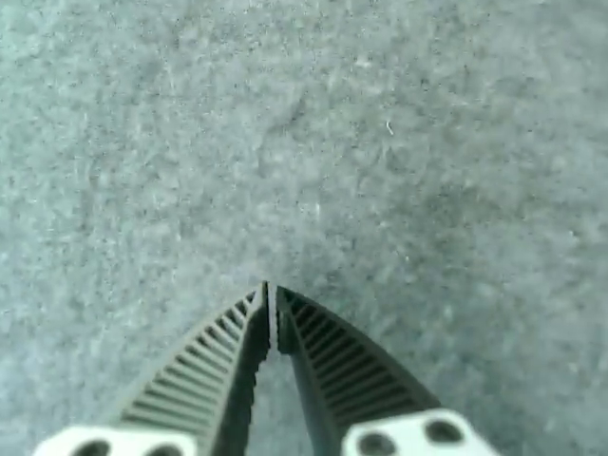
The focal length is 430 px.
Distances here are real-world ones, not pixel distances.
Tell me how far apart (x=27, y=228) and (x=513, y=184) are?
0.663 ft

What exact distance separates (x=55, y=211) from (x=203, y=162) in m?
0.07

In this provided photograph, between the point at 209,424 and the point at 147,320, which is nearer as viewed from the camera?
the point at 209,424

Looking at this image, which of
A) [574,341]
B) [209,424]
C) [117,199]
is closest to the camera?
[209,424]

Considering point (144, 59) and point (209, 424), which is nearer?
point (209, 424)

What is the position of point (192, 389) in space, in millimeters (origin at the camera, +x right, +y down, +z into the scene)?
(-22, 33, 87)

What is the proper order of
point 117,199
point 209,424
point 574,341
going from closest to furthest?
point 209,424 → point 574,341 → point 117,199

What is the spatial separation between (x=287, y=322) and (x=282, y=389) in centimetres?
6.0

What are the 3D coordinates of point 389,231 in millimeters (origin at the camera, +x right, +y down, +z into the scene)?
(35, 2, 169)

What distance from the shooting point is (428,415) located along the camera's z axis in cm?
7.5

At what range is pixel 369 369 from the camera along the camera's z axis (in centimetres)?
9.2

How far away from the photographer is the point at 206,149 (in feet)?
0.61

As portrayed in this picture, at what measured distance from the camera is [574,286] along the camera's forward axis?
157 millimetres

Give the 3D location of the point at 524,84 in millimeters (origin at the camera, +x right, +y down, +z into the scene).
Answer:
(89, -57, 172)

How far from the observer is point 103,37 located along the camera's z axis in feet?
0.65

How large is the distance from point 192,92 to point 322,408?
0.15 meters

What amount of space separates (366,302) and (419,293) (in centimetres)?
2.0

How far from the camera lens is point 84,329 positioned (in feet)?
0.58

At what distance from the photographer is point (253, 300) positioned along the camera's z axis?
121 millimetres

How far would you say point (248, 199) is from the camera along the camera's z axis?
0.18 meters

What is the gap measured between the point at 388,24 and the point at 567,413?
0.16 m

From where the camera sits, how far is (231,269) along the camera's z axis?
0.578ft

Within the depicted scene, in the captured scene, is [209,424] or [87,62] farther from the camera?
[87,62]
